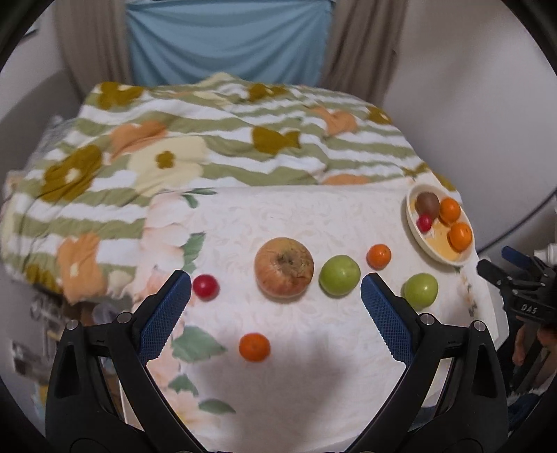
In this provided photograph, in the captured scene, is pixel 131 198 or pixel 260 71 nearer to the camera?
pixel 131 198

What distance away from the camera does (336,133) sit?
0.847 metres

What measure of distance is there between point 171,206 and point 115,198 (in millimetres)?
395

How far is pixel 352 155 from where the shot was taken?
0.782 meters

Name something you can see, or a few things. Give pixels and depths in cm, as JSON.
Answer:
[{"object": "large blemished apple", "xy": [283, 268], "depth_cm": 22.6}, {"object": "green apple", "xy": [339, 275], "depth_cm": 24.7}]

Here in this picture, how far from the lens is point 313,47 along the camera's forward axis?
111.8cm

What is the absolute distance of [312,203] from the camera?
363mm

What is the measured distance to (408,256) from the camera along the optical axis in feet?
1.040

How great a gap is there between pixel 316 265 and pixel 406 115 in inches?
48.32

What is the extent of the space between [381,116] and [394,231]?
936 millimetres

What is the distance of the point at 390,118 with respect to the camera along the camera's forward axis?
1077mm

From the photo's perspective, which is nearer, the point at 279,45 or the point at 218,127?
the point at 218,127

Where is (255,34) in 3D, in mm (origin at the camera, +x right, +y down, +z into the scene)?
(-137, -1130, 1000)

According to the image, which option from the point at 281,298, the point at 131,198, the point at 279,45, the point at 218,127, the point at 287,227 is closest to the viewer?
the point at 281,298

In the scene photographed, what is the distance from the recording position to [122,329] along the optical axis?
0.179ft

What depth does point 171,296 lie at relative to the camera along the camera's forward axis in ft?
0.273

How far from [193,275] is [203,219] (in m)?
0.092

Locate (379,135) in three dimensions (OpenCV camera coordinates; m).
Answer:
(0.477, -0.366, 0.871)
